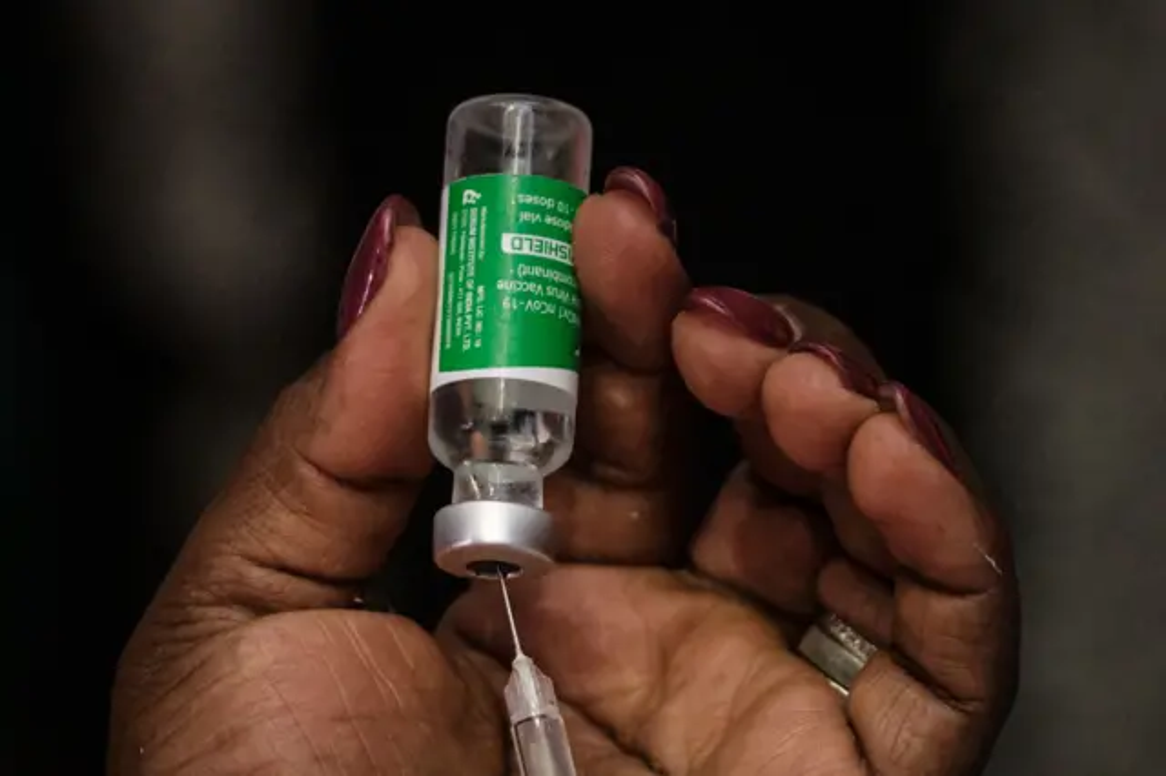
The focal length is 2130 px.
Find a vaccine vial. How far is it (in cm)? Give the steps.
Position in the image: (505, 328)
Endpoints: (490, 576), (520, 95)
Size in pixels = √((520 - 490)² + (576 - 95)²) = 482 px
True size ≈ 5.3 cm
Depth = focal length × true size / size in pixels = 2130 × 5.3 / 482 = 23.4 cm
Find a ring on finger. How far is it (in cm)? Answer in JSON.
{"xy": [837, 651], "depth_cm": 25.0}
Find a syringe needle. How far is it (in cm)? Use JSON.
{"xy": [509, 612], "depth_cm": 24.7}
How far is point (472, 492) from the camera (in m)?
0.236
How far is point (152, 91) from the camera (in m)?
0.297
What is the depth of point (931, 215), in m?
0.291
